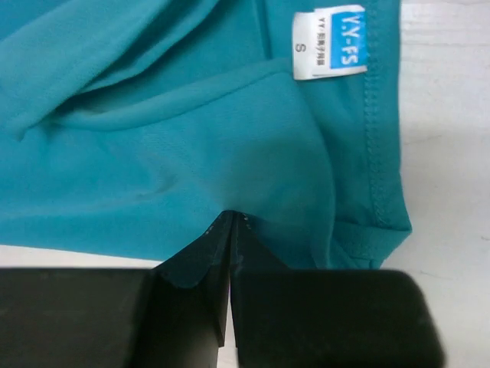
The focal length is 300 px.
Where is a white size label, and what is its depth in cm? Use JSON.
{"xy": [329, 44], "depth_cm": 11.6}
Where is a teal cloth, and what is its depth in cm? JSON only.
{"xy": [153, 176], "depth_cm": 15.5}
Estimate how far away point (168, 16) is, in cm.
12.1
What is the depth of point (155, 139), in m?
0.148
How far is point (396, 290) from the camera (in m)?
0.033
